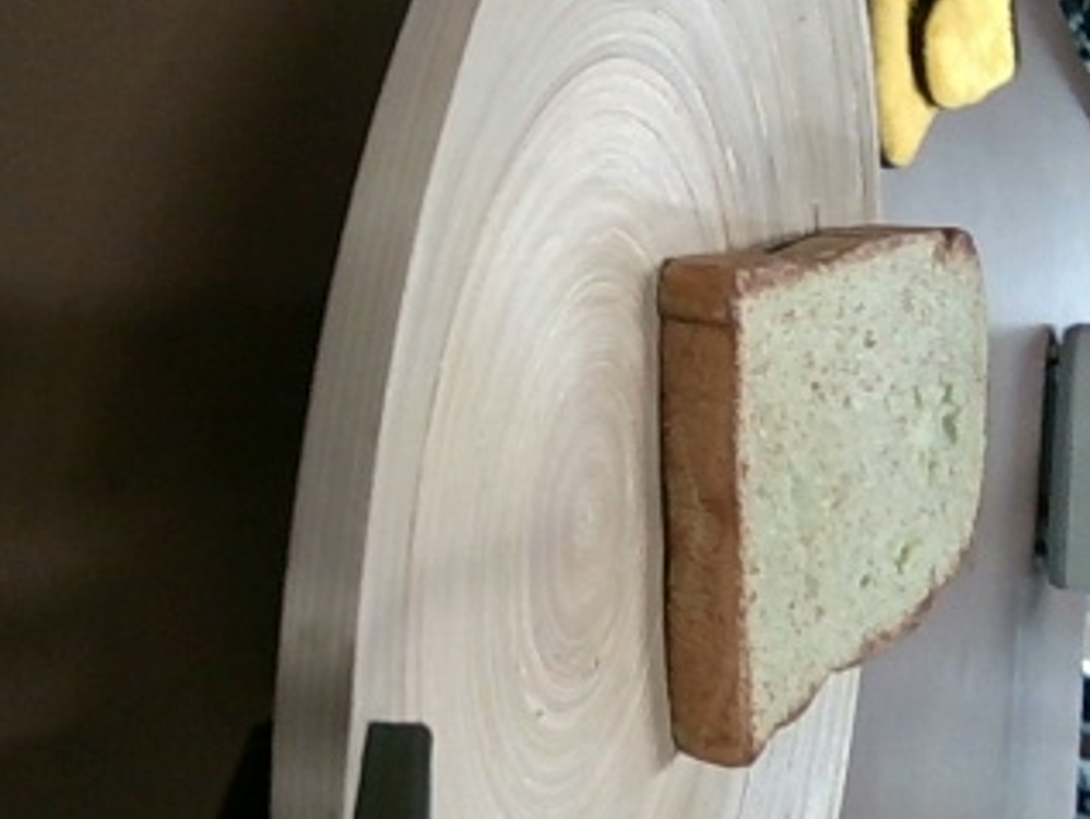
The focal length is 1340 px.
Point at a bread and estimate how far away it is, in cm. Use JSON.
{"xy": [826, 359], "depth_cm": 30.6}
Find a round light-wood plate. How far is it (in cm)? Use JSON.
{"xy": [627, 84], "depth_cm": 24.5}
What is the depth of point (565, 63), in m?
0.219
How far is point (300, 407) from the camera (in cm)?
22.1
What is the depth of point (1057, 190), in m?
1.229
